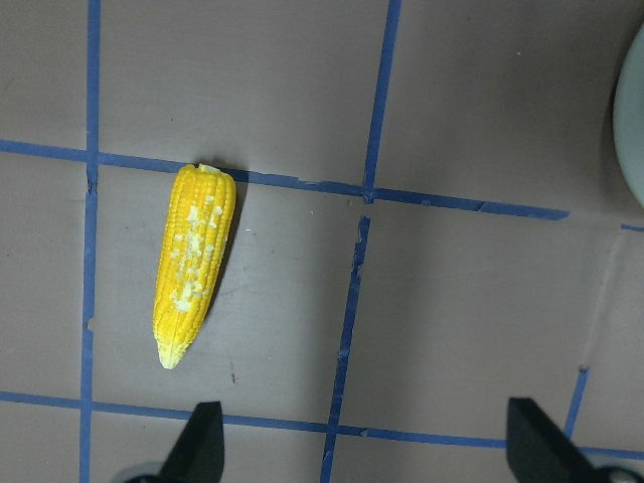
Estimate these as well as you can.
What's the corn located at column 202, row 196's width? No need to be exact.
~0.05 m.
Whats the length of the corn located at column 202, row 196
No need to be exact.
~0.18 m.
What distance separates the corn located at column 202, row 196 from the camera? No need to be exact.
~0.36 m.
